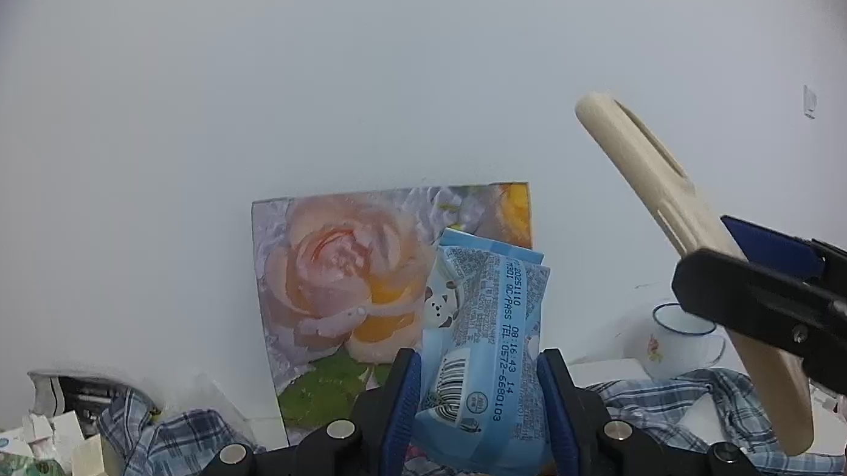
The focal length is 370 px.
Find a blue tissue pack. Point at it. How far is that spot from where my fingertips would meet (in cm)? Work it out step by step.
Where the fingertips would meet: at (478, 359), depth ~ 13.1 cm
Blue tissue pack: at (480, 418), depth ~ 8.8 cm
Ahead = object depth - fingertip depth = 8.8 - 13.1 = -4.3 cm
Right of the fingertips ~ 0.1 cm
Down from the fingertips ~ 0.5 cm
Distance = sqrt(ahead**2 + right**2 + down**2) = sqrt((-4.3)**2 + 0.1**2 + 0.5**2) = 4.3 cm
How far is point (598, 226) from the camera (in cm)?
51.5
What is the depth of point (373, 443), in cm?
7.2
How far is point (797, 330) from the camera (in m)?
0.065
